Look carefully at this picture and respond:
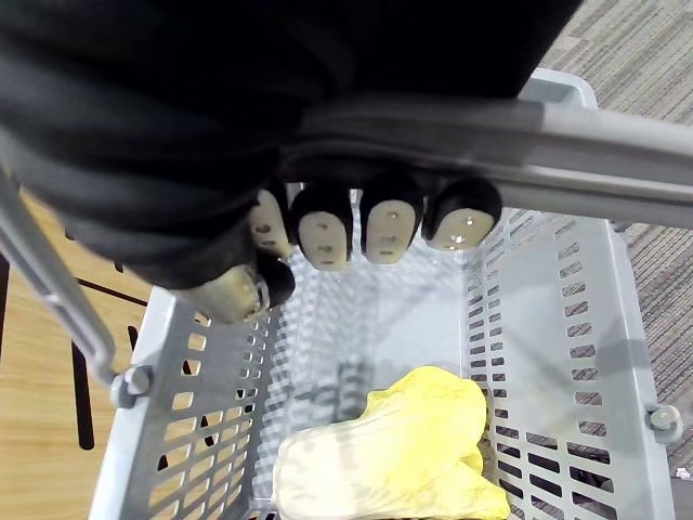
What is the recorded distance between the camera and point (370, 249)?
0.326 ft

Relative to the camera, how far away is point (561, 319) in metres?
0.21

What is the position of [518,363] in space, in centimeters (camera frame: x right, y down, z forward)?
(14.0, 7.1, 25.4)

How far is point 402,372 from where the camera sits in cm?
34.0

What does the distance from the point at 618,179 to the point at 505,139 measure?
0.120 ft

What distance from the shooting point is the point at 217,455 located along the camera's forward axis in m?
0.24

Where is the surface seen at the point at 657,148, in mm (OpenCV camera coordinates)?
(73, -28, 74)

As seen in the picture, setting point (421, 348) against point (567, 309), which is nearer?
point (567, 309)

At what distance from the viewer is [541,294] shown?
0.768 feet

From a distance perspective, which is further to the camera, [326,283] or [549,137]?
[326,283]

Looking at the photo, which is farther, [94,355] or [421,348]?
[421,348]

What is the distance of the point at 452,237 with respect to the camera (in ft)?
0.31

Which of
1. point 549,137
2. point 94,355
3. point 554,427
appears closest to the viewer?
point 549,137

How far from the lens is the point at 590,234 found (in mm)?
193

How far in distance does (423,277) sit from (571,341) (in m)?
0.18

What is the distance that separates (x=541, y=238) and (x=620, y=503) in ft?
0.53

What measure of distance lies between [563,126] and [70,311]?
143 mm

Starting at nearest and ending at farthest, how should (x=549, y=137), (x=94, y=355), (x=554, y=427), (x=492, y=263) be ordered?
(x=549, y=137) < (x=94, y=355) < (x=554, y=427) < (x=492, y=263)

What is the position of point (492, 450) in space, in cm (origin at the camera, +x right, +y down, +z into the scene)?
(13.1, 15.0, 27.6)

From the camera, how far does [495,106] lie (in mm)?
69

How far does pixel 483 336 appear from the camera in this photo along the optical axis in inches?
12.09

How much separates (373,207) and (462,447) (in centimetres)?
24.1

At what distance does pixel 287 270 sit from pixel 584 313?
185 mm
